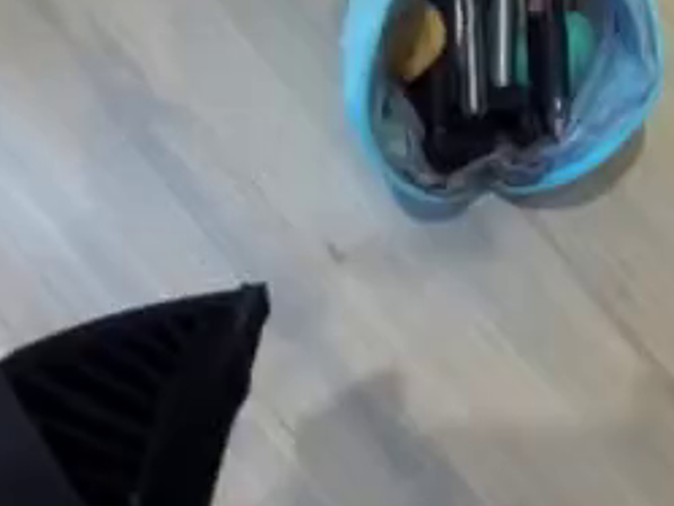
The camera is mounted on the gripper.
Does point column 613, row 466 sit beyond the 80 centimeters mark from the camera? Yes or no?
no
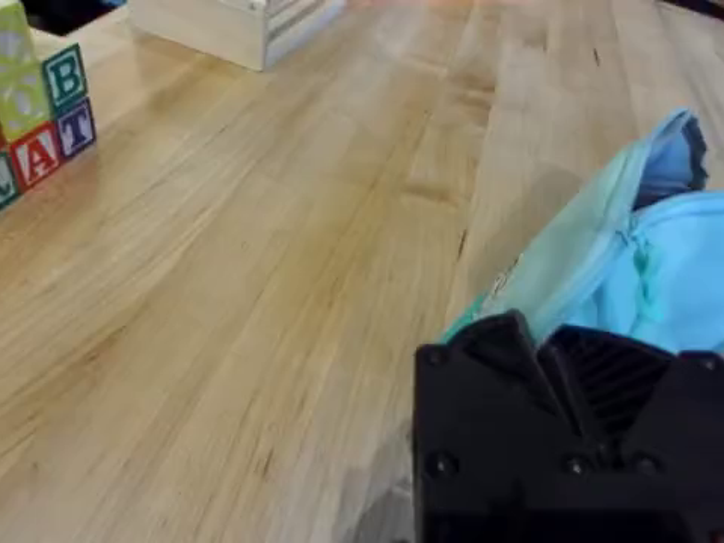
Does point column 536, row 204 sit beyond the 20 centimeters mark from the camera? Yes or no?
yes
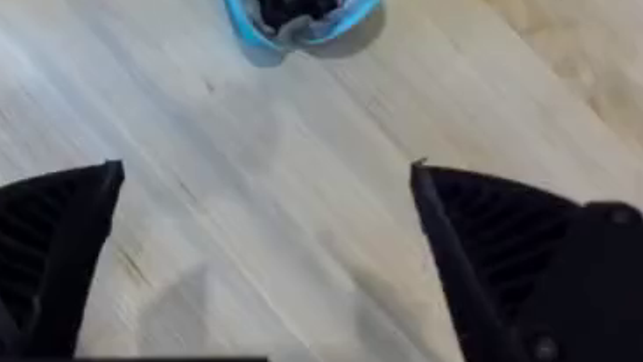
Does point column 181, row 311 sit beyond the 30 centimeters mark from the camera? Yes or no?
yes
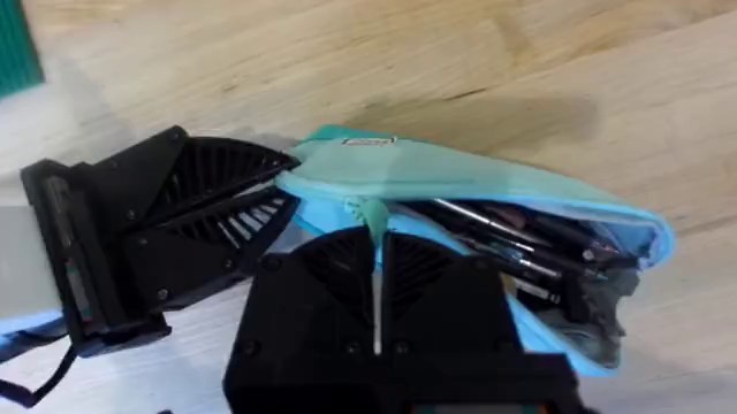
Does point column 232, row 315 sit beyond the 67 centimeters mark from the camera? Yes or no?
no
